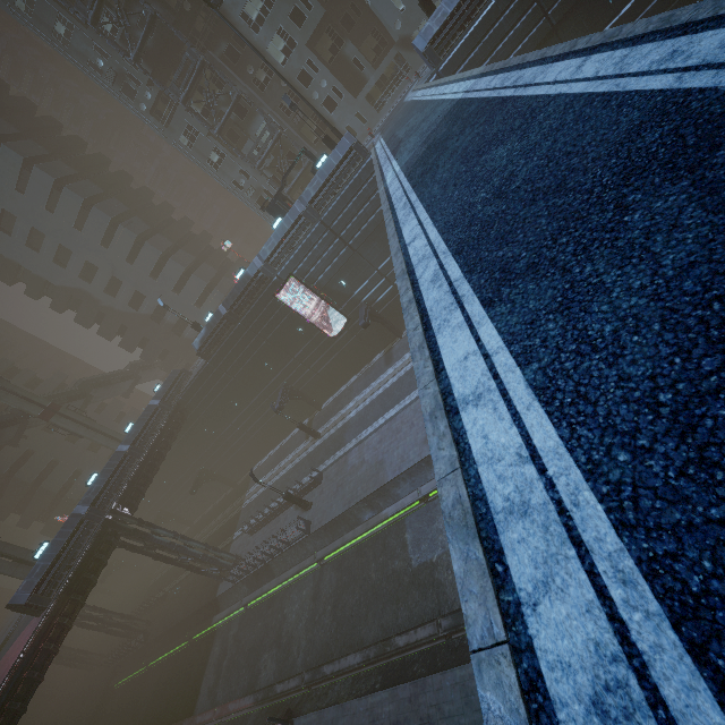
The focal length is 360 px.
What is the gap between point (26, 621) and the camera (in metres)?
28.8

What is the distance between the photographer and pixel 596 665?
1.79 m

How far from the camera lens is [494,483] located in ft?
9.29

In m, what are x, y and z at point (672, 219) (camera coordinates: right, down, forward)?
(2.48, -1.15, 2.90)

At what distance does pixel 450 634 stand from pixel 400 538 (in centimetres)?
597

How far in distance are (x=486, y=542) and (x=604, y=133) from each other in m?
4.80

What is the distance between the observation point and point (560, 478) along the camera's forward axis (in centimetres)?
244

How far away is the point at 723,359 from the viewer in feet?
6.86

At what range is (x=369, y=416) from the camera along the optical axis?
29875 millimetres

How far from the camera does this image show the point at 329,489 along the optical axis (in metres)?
28.4

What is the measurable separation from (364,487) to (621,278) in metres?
24.0

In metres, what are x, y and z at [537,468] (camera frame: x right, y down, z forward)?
(1.26, 0.76, 2.60)

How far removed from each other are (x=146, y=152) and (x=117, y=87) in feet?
118

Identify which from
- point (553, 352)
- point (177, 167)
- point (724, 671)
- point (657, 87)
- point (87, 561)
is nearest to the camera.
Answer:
point (724, 671)

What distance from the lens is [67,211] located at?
40906 mm

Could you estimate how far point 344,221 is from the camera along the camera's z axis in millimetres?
28000

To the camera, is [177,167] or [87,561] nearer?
[87,561]

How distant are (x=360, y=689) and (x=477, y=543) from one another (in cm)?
2066

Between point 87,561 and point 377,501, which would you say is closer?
point 377,501

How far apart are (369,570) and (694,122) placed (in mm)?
23777

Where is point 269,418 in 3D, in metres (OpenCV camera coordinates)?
(-10.43, 6.26, 40.47)

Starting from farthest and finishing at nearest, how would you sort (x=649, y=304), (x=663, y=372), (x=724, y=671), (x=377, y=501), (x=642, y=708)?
(x=377, y=501) > (x=649, y=304) > (x=663, y=372) > (x=642, y=708) > (x=724, y=671)

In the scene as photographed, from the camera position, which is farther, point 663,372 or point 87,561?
point 87,561
